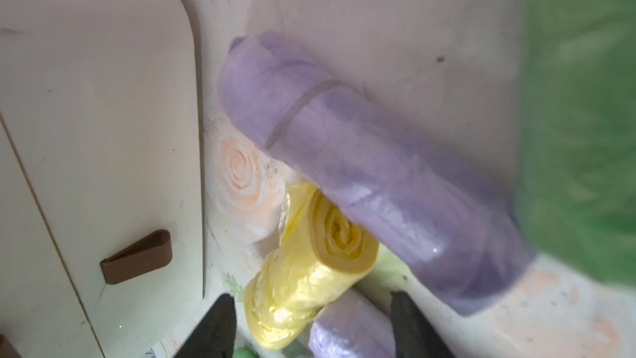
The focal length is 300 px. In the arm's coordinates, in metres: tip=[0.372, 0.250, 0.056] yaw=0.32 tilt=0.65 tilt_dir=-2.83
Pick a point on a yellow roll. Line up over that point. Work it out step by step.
Yellow roll: at (326, 253)
Spot straight below the gripper: (347, 262)
Offset right in the image ≈ -0.008 m
Offset up in the image ≈ 0.003 m
Image right, in the arm's axes = (cos(yaw), sin(yaw)) = (cos(0.32), sin(0.32)) = (0.949, 0.315)
Image up, in the arm's axes = (-sin(yaw), cos(yaw)) = (-0.315, 0.949)
Move = offset right × image right + offset up × image up = -0.008 × (0.949, 0.315) + 0.003 × (-0.315, 0.949) = (-0.009, 0.000) m
Target = tip + move = (0.372, 0.250) + (-0.009, 0.000) = (0.363, 0.250) m
Length of the move = √((-0.009)² + 0.000²) = 0.009 m
Already lined up (within 0.02 m)? 0.009 < 0.02, so yes
